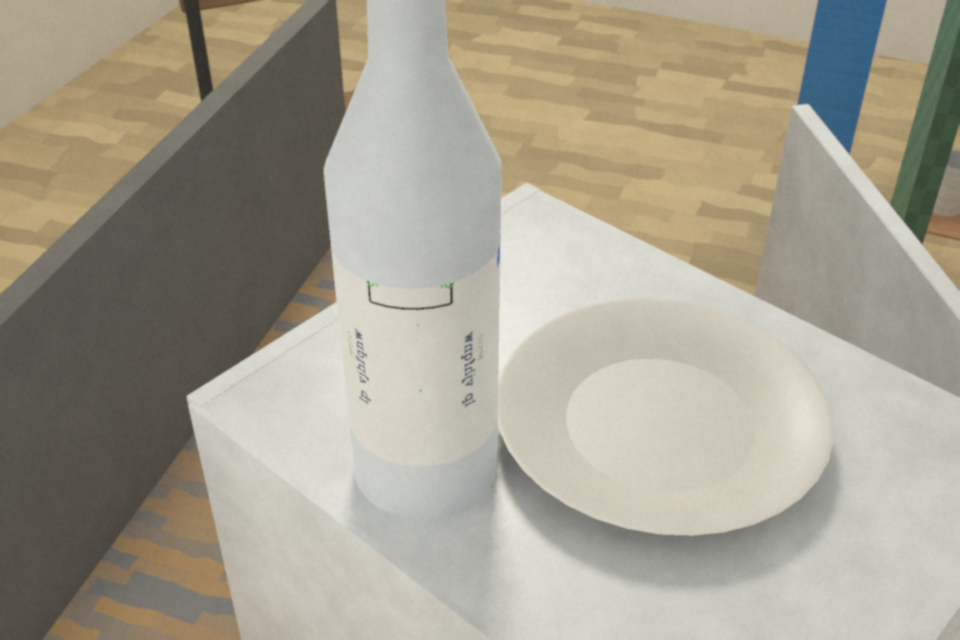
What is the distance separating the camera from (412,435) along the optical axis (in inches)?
21.57

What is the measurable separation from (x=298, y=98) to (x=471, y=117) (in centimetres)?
65.7

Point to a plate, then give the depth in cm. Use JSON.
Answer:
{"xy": [664, 416], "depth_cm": 63.8}

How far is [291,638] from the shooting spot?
0.722 m

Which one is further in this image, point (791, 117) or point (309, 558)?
point (791, 117)

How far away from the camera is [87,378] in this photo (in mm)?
855

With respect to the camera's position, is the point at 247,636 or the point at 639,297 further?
the point at 247,636

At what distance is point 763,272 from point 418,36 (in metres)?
0.626

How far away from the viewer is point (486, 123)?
10.479 feet

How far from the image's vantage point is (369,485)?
587 mm

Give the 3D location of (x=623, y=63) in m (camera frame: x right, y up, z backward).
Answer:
(0.428, 0.765, -3.460)

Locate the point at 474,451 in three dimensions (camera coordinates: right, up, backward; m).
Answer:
(-0.003, -0.065, -0.570)

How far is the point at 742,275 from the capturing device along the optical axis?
8.777 feet

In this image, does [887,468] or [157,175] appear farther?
[157,175]

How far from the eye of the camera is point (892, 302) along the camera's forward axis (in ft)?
2.583

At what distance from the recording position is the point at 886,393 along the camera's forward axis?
658 mm

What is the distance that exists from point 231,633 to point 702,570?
0.445 m

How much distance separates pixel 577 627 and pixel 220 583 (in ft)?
1.484
